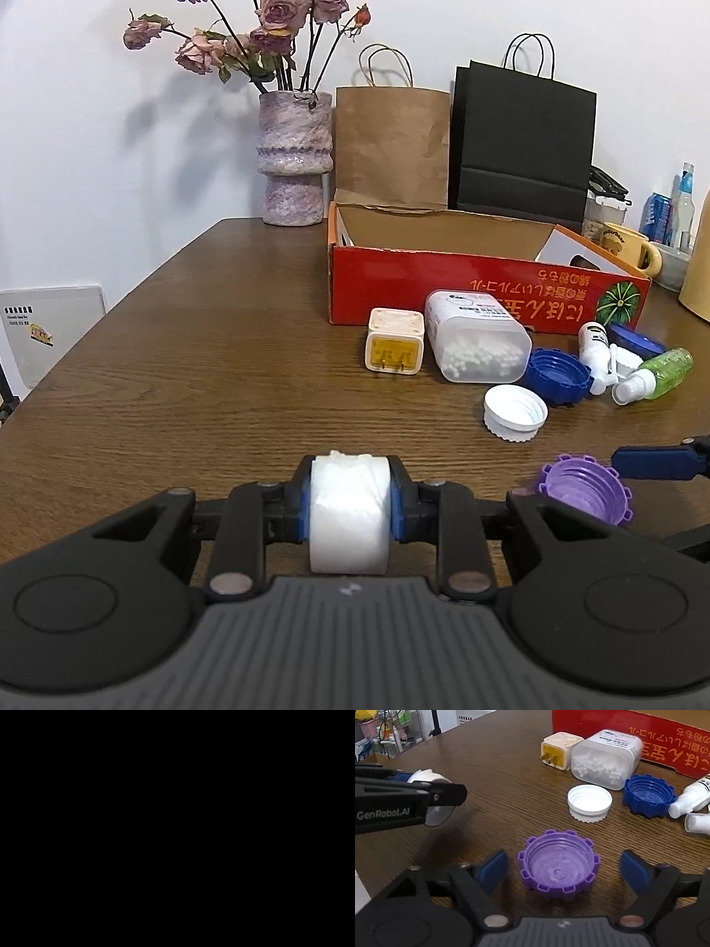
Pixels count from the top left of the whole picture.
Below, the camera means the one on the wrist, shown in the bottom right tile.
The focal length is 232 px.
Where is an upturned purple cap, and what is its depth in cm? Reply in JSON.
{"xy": [559, 865], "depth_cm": 15.6}
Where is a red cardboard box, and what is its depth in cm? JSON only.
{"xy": [657, 736], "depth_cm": 27.6}
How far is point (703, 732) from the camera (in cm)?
24.2
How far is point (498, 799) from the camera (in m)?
0.238
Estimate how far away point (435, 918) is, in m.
0.051
